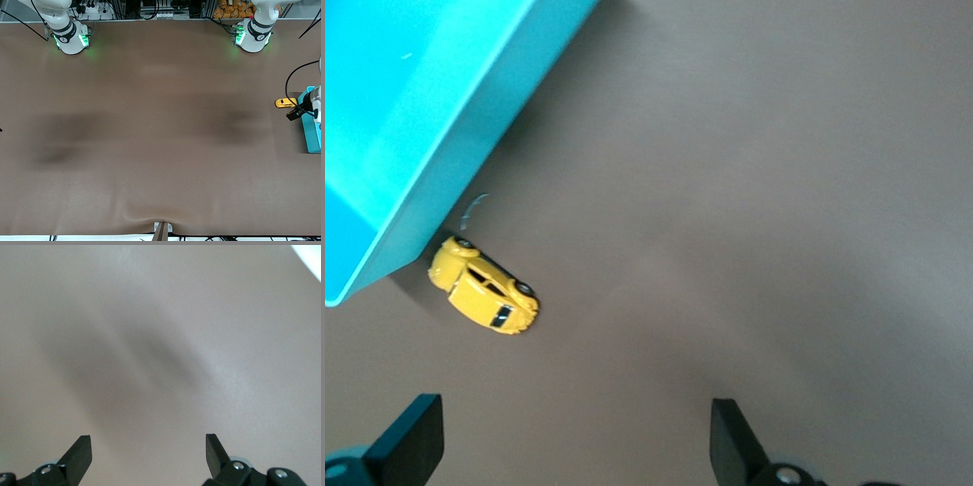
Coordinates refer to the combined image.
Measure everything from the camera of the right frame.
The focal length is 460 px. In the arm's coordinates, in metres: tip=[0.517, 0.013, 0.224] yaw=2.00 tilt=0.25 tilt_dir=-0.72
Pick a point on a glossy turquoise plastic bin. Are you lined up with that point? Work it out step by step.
Glossy turquoise plastic bin: at (369, 115)
Where the gripper would land: (656, 273)
Gap right in the image ≈ -0.264 m
Gap up in the image ≈ 0.139 m
Image right, in the arm's axes = (cos(yaw), sin(yaw)) = (cos(2.00), sin(2.00)) = (-0.416, 0.909)
Image up, in the arm's axes = (-sin(yaw), cos(yaw)) = (-0.909, -0.416)
Move = gap right × image right + gap up × image up = -0.264 × (-0.416, 0.909) + 0.139 × (-0.909, -0.416) = (-0.017, -0.298) m
Goal = tip + move = (0.517, 0.013) + (-0.017, -0.298) = (0.500, -0.285) m
Distance to move = √((-0.017)² + (-0.298)²) = 0.298 m
Lined up (within 0.02 m)? 0.298 ≥ 0.02, so no
